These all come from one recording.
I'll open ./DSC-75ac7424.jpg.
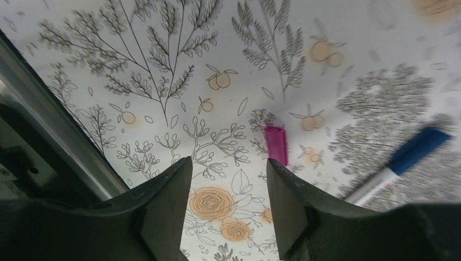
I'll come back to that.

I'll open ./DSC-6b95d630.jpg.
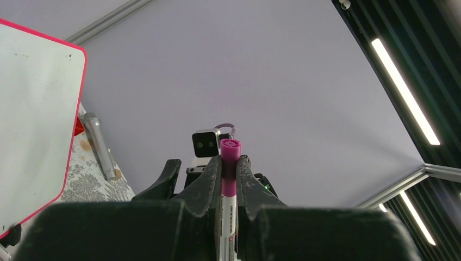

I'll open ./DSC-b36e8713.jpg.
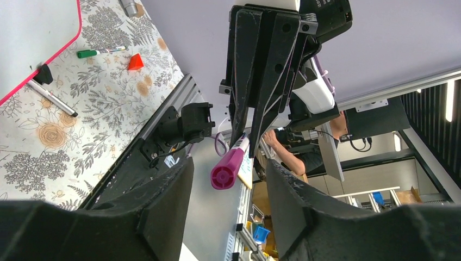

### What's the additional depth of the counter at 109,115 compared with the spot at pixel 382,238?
440 millimetres

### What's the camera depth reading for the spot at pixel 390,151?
3849 millimetres

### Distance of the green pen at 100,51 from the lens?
489 millimetres

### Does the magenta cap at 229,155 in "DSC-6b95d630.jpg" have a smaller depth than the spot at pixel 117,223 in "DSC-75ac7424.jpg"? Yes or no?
no

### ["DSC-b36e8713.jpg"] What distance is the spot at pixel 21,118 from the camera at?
335 millimetres

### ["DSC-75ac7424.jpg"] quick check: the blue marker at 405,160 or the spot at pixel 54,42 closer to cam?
the spot at pixel 54,42

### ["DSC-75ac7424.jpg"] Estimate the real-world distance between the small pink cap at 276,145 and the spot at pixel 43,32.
157 millimetres

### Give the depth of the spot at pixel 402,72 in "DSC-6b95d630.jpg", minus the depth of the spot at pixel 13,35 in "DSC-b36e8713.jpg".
2012 millimetres

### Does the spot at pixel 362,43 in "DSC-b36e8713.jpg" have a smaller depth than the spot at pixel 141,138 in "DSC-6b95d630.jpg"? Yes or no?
yes

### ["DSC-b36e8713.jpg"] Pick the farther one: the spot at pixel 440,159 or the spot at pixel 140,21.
the spot at pixel 440,159

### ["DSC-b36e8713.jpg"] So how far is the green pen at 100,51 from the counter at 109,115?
137 millimetres

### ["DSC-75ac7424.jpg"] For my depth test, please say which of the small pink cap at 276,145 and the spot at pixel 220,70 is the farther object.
the small pink cap at 276,145

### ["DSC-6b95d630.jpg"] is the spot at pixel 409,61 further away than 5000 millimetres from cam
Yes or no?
no

